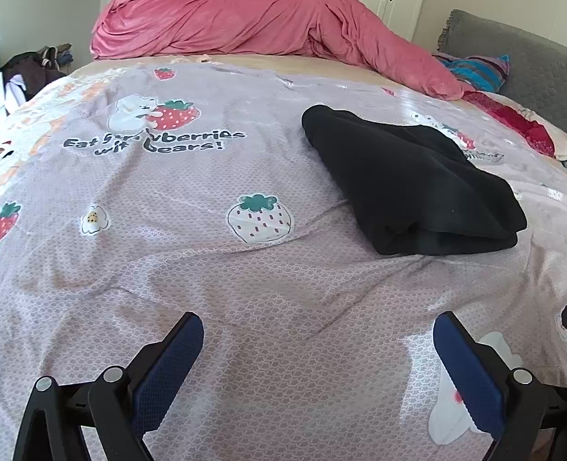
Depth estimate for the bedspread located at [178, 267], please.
About 0.183m
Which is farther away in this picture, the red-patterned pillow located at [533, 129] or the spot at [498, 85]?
The spot at [498, 85]
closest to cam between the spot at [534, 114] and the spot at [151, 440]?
The spot at [151, 440]
